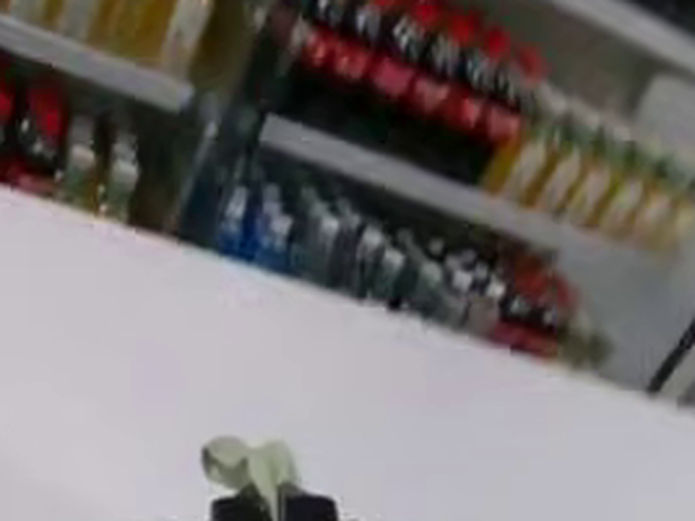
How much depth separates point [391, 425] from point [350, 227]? ~39.4 inches
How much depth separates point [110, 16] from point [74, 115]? ~7.1 inches
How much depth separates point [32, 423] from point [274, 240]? ~41.4 inches
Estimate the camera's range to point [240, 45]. ~46.0 inches
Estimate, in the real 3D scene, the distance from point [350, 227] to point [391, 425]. ~39.8 inches
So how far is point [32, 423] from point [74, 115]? ~43.6 inches
